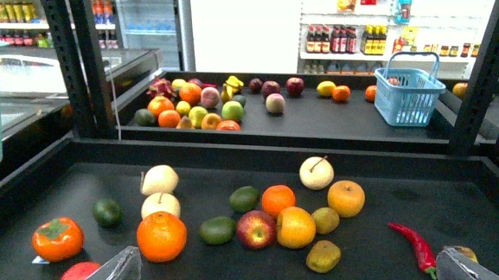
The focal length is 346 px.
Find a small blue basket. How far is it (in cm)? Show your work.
Location: (404, 97)
Opposite edges: (377, 89), (444, 89)
Size in pixels = 444 - 377 = 67 px
Actual size ≈ 26.4 cm
Depth = focal length * actual size / size in pixels = 346 * 26.4 / 67 = 136.3 cm
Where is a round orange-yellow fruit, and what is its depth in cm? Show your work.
Location: (294, 227)
Opposite edges: (295, 206), (295, 248)
Size in pixels = 248 - 206 = 42 px
Actual size ≈ 8.5 cm
Depth = focal length * actual size / size in pixels = 346 * 8.5 / 42 = 70.0 cm
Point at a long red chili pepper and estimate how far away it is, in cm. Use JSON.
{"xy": [415, 246], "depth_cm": 70.3}
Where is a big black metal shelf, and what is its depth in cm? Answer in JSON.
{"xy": [465, 196], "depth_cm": 89.1}
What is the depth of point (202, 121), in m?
1.26
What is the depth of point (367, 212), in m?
0.83
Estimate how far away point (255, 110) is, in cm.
149.3
